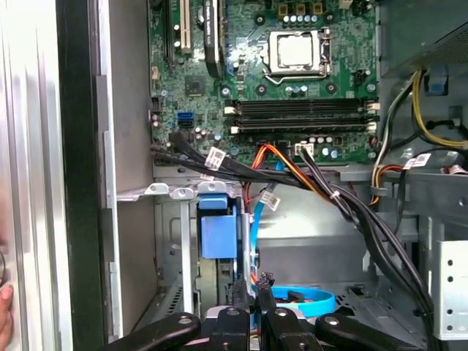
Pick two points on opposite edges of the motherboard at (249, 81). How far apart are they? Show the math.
Real size: about 24.4 cm
Edge pixels: (151, 81), (376, 81)
Size in the image = 376 - 151 = 225 px
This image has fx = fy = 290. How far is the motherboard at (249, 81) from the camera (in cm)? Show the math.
Distance from the camera = focal length * real size / size in the image = 290 * 24.4 / 225 = 31.4 cm
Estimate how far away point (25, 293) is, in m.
0.345
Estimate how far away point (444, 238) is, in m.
0.217
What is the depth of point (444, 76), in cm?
31.6
